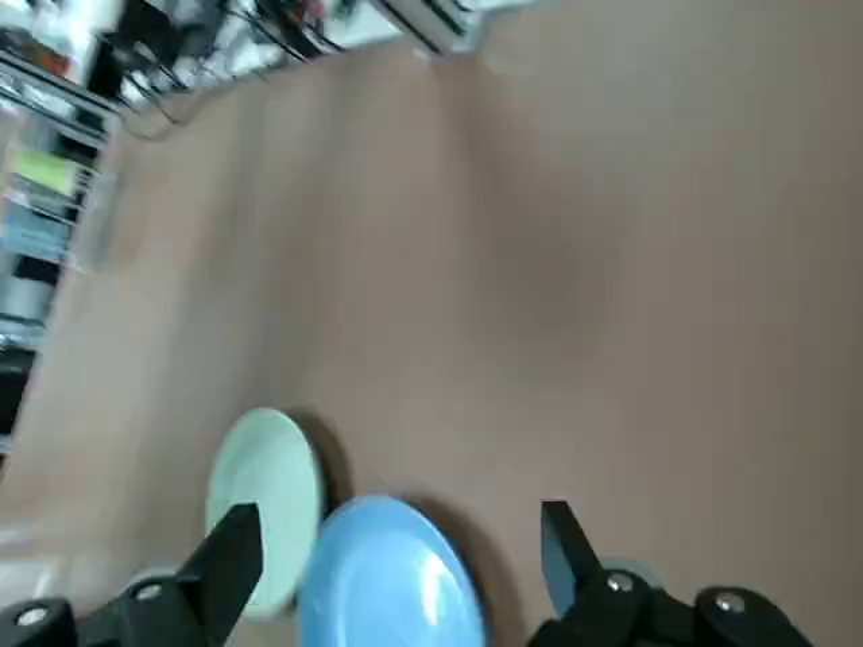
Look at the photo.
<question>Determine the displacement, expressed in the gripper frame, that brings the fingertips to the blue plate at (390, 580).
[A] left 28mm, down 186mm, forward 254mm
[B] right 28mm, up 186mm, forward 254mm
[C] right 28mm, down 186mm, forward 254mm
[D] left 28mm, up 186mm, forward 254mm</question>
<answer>[A]</answer>
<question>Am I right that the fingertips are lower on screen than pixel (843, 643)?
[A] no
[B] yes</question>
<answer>[A]</answer>
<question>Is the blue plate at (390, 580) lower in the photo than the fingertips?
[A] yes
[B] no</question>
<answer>[A]</answer>
